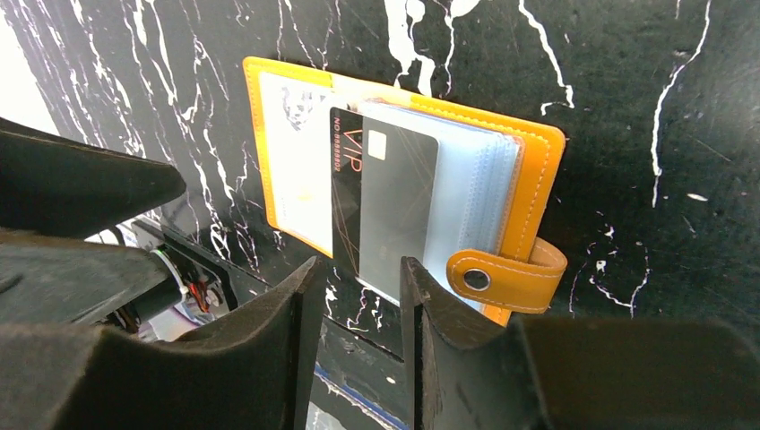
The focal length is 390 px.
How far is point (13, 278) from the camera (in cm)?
10.7
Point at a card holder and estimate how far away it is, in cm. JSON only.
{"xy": [502, 268], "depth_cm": 13.4}
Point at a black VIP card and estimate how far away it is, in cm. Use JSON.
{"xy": [347, 133], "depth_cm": 16.5}
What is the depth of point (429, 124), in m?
0.14
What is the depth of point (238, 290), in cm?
36.1
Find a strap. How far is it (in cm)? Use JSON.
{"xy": [518, 284], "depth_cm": 13.5}
